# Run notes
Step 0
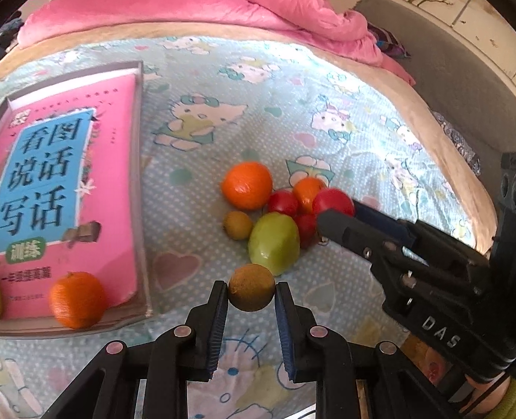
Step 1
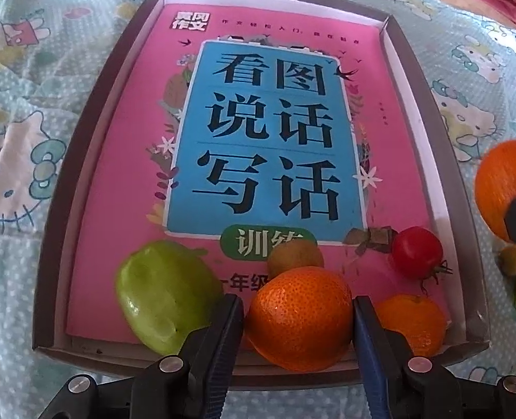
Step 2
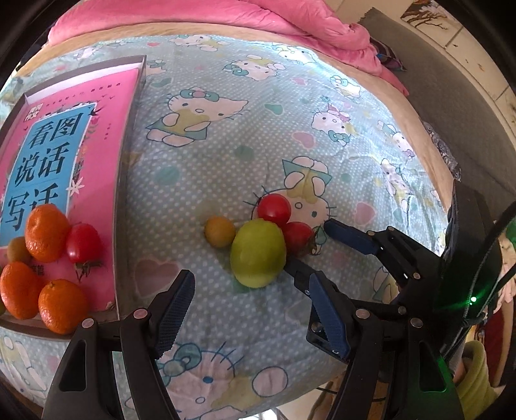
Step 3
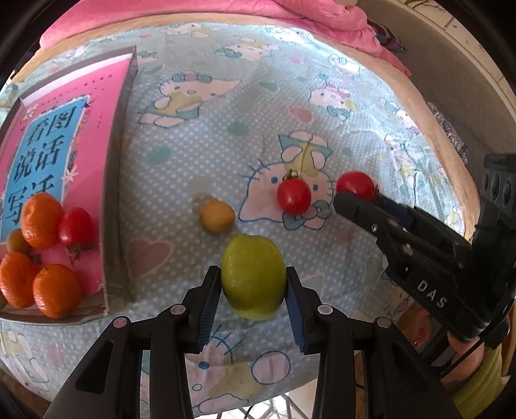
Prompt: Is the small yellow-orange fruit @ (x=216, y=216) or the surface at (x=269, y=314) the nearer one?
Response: surface at (x=269, y=314)

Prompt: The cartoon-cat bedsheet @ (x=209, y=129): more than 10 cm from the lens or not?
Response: yes

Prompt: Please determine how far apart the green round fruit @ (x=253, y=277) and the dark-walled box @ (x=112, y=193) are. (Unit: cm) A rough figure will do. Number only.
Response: 11

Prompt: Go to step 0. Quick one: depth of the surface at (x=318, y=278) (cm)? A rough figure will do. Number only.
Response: 19

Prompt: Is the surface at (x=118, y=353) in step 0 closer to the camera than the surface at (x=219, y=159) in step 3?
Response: yes

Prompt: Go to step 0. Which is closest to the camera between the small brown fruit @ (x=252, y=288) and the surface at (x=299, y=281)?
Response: small brown fruit @ (x=252, y=288)

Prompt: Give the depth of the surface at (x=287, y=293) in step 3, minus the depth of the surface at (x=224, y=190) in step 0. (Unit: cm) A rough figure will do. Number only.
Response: -9

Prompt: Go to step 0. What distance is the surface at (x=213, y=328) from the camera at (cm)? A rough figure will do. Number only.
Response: 8

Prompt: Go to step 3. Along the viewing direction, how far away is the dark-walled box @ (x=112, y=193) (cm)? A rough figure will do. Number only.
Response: 11

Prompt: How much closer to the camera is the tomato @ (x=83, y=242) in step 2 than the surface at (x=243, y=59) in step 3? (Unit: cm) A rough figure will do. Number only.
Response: 14

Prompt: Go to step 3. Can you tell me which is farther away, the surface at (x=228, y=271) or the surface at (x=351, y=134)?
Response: surface at (x=351, y=134)

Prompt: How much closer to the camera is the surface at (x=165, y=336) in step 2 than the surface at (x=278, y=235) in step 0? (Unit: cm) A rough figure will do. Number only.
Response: 10

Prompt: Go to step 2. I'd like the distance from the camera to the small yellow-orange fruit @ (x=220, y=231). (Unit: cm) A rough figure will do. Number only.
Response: 14

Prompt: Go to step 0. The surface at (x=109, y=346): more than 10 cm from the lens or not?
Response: no

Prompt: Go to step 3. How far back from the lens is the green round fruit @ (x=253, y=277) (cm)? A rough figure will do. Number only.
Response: 10

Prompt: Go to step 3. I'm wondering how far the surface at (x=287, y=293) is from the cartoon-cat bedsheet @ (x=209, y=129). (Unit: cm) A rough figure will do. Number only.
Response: 15

